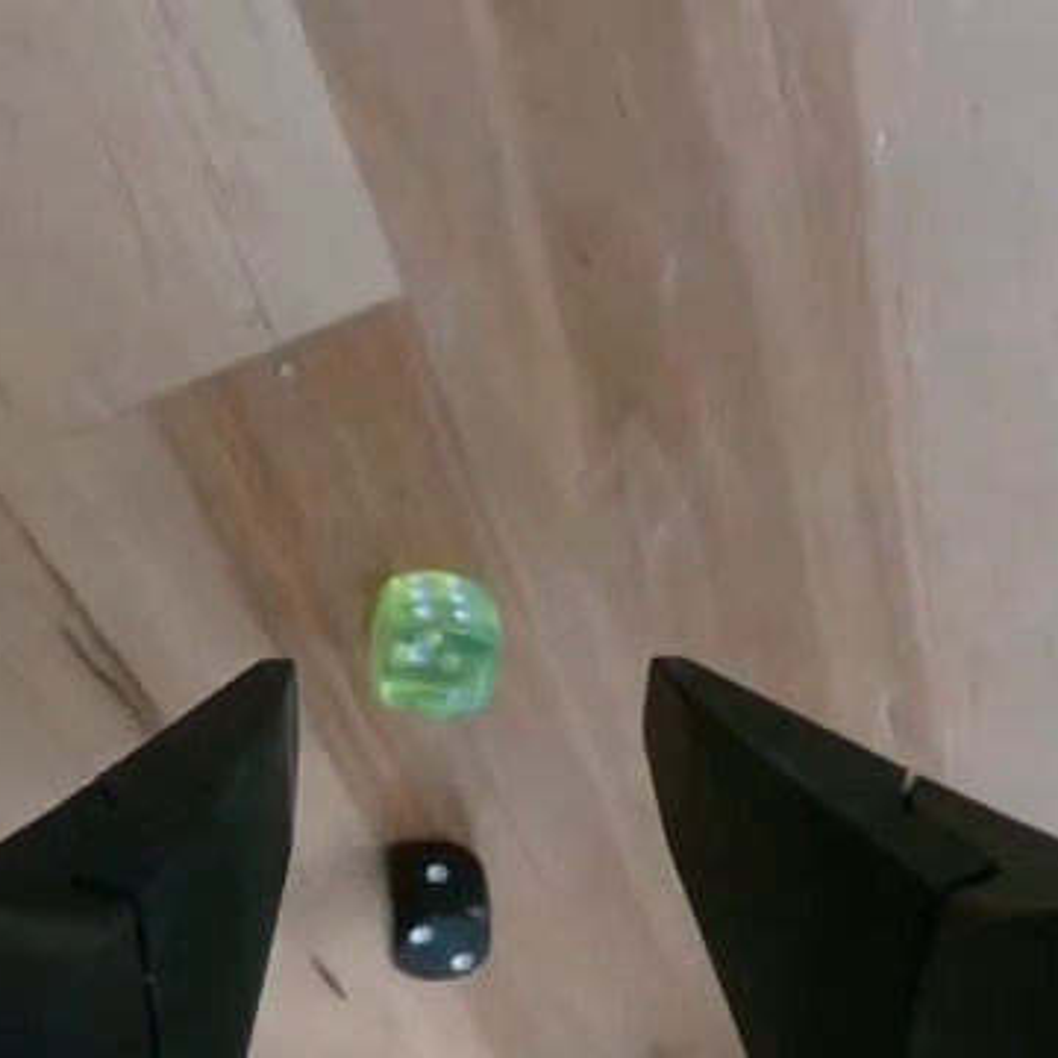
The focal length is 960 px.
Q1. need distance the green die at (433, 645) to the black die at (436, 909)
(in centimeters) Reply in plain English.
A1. Around 4.3cm.

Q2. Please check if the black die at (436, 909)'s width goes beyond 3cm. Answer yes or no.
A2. No.

